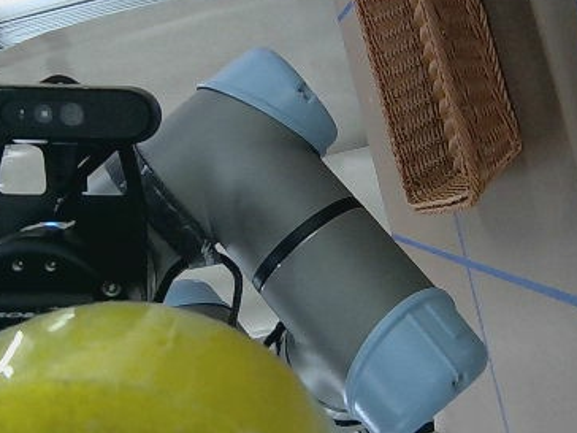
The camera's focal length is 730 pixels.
### How far from the camera would you say the surface at [99, 113] is, in centimeters?
28.7 cm.

### closest to cam between the surface at [154, 238] and the surface at [552, 264]?
The surface at [154, 238].

### Is the separation between the surface at [181, 175] and the camera under 20 cm? Answer yes or no.
No.

